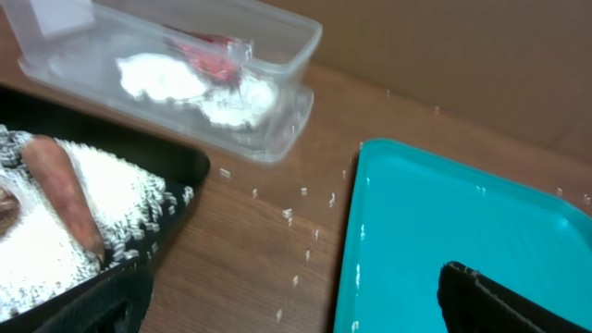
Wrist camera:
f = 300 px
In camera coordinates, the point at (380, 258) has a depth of 10.4 inches.
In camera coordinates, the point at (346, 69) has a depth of 22.2 inches.
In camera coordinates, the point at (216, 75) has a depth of 11.7 inches.
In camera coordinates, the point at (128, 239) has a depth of 8.6 inches.
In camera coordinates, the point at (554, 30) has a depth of 17.3 inches.
